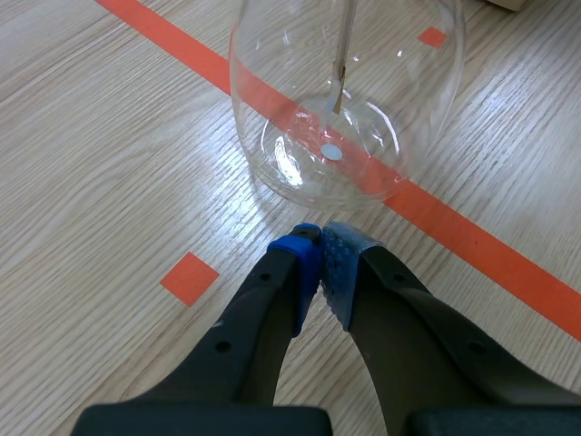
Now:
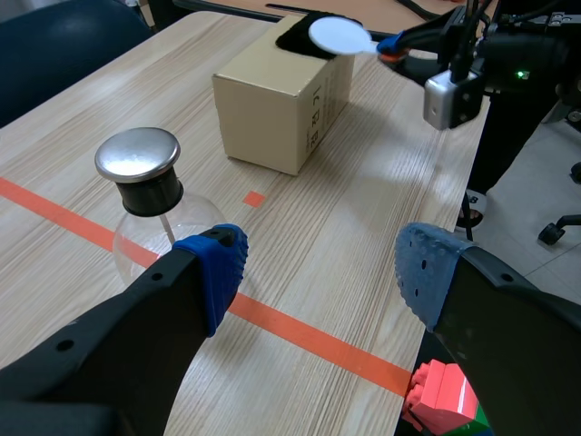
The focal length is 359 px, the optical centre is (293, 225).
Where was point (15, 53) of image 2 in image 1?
out of view
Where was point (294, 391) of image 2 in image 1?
hidden
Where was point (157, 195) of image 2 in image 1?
out of view
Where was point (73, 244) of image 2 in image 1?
[148, 56]
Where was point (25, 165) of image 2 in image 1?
out of view
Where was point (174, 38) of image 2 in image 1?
out of view
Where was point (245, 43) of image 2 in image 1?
out of view
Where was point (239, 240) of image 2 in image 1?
on the gripper
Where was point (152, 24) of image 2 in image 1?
out of view
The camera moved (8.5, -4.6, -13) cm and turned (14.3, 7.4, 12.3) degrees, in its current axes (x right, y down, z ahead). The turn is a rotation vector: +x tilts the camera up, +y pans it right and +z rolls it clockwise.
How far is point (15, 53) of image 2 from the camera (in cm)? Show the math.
Same point in image 1: out of view, so can't triangulate
Estimated depth ≈ 53.0 cm
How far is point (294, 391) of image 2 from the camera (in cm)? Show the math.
Same point in image 1: hidden, so can't triangulate
Estimated depth ≈ 27.0 cm
